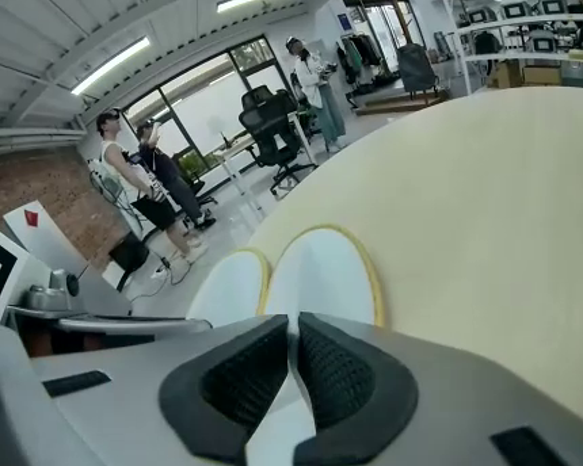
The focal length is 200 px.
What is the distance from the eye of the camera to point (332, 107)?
2.408 meters

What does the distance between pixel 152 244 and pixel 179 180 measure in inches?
73.64

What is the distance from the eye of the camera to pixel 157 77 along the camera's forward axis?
3000 mm

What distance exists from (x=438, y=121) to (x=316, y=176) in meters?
0.311

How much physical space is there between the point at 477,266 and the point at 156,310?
2478mm

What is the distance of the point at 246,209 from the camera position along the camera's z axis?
104.95 inches

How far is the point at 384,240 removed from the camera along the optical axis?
217 mm

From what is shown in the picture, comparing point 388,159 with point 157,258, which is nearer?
point 388,159

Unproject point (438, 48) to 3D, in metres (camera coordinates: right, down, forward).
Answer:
(5.273, -6.429, 4.590)

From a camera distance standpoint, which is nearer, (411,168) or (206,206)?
(411,168)

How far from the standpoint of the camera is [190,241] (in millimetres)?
2605

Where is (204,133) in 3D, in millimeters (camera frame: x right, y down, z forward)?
(-1867, -2079, 3845)

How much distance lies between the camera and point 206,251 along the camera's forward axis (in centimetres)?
231.9

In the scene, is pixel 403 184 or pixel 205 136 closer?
pixel 403 184

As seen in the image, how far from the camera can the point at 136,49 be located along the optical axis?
1.599m

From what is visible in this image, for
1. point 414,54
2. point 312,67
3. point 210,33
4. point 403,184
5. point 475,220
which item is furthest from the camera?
point 210,33

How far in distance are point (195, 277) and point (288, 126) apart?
1.880 metres

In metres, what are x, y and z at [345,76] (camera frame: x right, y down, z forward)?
(1.314, -3.794, 4.080)

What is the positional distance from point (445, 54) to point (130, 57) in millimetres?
9055

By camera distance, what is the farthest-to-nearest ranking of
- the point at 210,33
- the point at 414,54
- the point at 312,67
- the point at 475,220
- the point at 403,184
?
the point at 210,33
the point at 312,67
the point at 414,54
the point at 403,184
the point at 475,220

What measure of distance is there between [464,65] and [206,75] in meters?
4.540

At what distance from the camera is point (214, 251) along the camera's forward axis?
87.80 inches

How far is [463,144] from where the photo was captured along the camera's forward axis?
26.7cm
